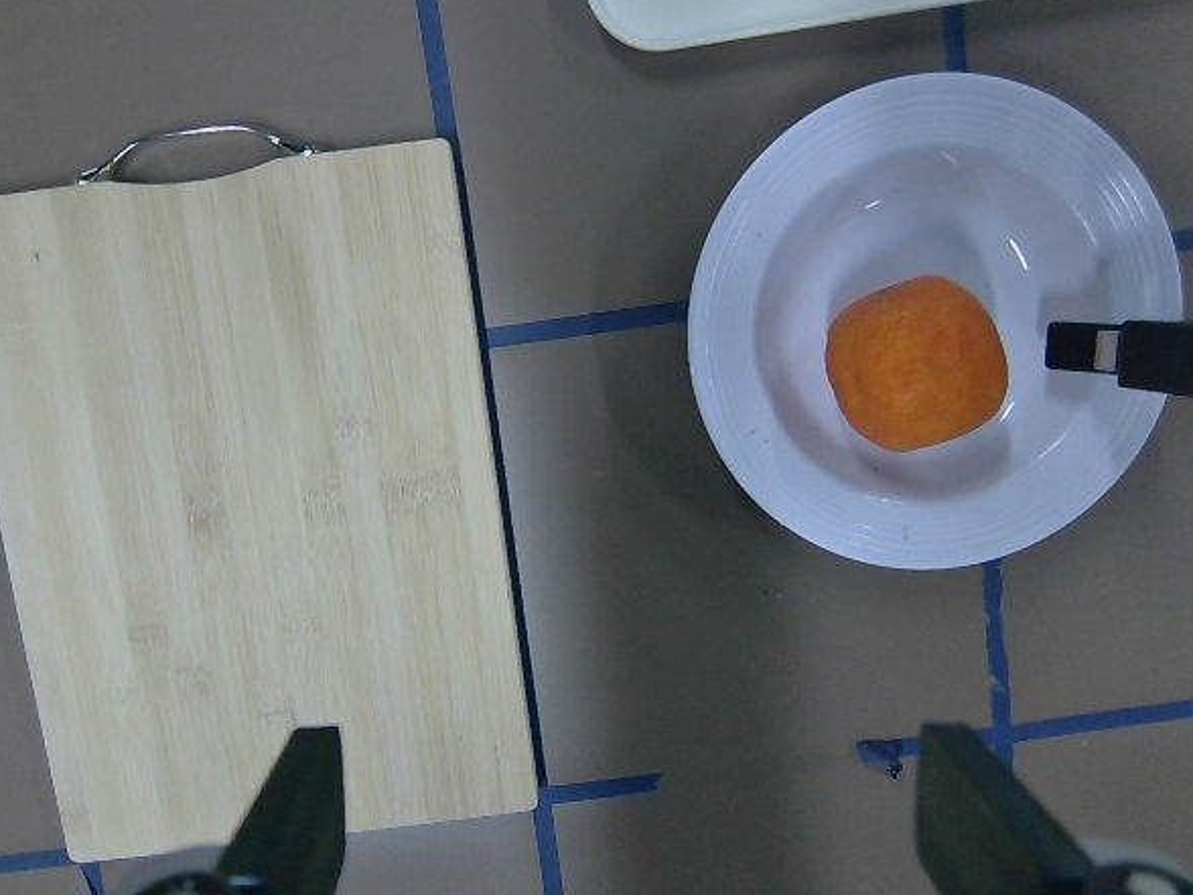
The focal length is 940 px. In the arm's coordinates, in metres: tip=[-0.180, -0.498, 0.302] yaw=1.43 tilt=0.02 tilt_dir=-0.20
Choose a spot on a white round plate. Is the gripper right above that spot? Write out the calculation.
White round plate: pixel (974, 179)
Going straight down, the gripper lands at: (575, 450)
Gap right in the image ≈ 0.184 m
Gap up in the image ≈ 0.127 m
Image right, in the arm's axes = (cos(yaw), sin(yaw)) = (cos(1.43), sin(1.43)) = (0.140, 0.990)
Image up, in the arm's axes = (-sin(yaw), cos(yaw)) = (-0.990, 0.140)
Move = gap right × image right + gap up × image up = 0.184 × (0.140, 0.990) + 0.127 × (-0.990, 0.140) = (-0.100, 0.200) m
New position = tip + move = (-0.180, -0.498) + (-0.100, 0.200) = (-0.280, -0.298) m
Length of the move = √((-0.100)² + 0.200²) = 0.224 m
Lined up (within 0.02 m)? 0.224 ≥ 0.02, so no
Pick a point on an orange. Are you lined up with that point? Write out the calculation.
Orange: pixel (916, 362)
Going straight down, the gripper lands at: (575, 450)
Gap right in the image ≈ 0.143 m
Gap up in the image ≈ 0.047 m
Image right, in the arm's axes = (cos(yaw), sin(yaw)) = (cos(1.43), sin(1.43)) = (0.140, 0.990)
Image up, in the arm's axes = (-sin(yaw), cos(yaw)) = (-0.990, 0.140)
Move = gap right × image right + gap up × image up = 0.143 × (0.140, 0.990) + 0.047 × (-0.990, 0.140) = (-0.027, 0.148) m
New position = tip + move = (-0.180, -0.498) + (-0.027, 0.148) = (-0.207, -0.350) m
Length of the move = √((-0.027)² + 0.148²) = 0.150 m
Lined up (within 0.02 m)? 0.150 ≥ 0.02, so no
